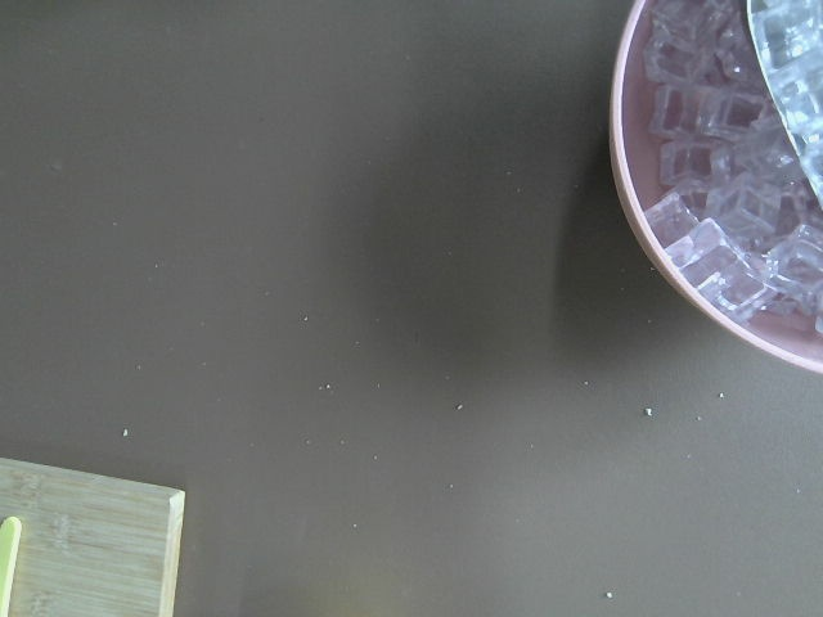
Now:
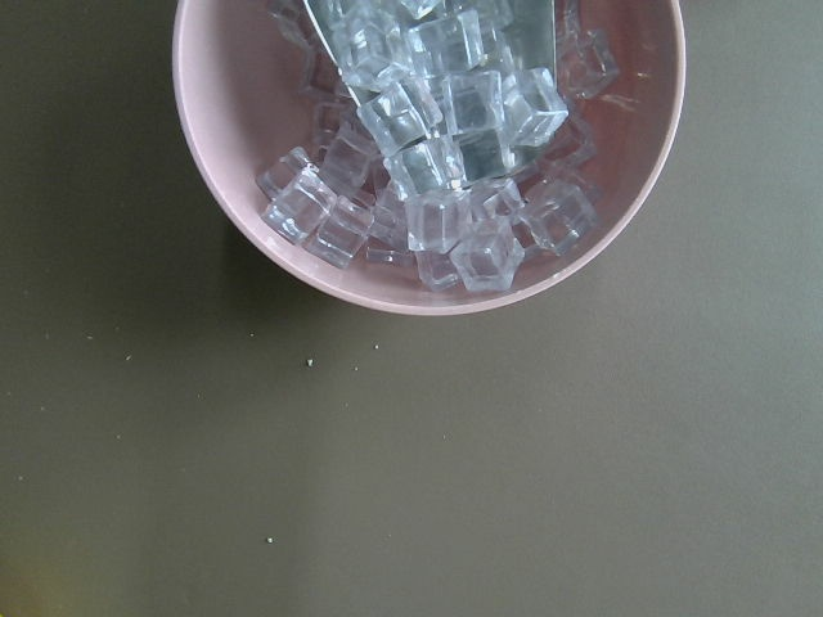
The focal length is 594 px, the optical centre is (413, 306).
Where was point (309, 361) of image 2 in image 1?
[648, 411]
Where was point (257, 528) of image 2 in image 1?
[595, 583]
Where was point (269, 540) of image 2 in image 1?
[608, 595]
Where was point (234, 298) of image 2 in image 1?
[566, 346]
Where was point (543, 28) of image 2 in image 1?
out of view
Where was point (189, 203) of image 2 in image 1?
[518, 250]
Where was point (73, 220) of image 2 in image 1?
[401, 270]
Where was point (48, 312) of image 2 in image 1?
[378, 362]
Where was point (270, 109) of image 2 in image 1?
[635, 154]
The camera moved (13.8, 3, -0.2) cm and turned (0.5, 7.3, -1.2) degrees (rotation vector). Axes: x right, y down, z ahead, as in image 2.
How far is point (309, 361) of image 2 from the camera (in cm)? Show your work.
Match in image 1: (648, 411)
Lens distortion: small
Corrected for the turn = (648, 411) rotated by (-0.5, -7.3, 1.2) degrees = (562, 416)
Disparity in x = 562 − 309 = 253 px
Pixels from centre = 562 − 413 = 149 px
Depth = (focal length × move right − pixels from centre × move ahead) / disparity = (594 × 13.8 − 149 × (-0.2)) / 253 = (8197.2 − (-29.8)) / 253 = 8227 / 253 = 32.5 cm
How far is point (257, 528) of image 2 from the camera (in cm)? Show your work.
Match in image 1: (595, 583)
Lens distortion: small
Corrected for the turn = (595, 583) rotated by (-0.5, -7.3, 1.2) degrees = (510, 584)
Disparity in x = 510 − 257 = 253 px
Pixels from centre = 510 − 413 = 97 px
Depth = (focal length × move right − pixels from centre × move ahead) / disparity = (594 × 13.8 − 97 × (-0.2)) / 253 = (8197.2 − (-19.4)) / 253 = 8216.6 / 253 = 32.5 cm
